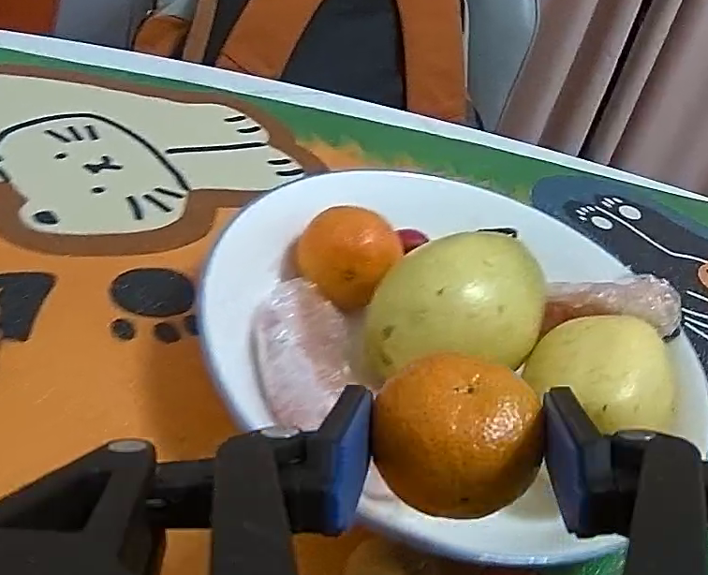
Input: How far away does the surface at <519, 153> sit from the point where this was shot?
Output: 484 mm.
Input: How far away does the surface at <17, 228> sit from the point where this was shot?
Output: 295 mm.
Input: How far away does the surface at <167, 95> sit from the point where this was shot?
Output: 424 mm.
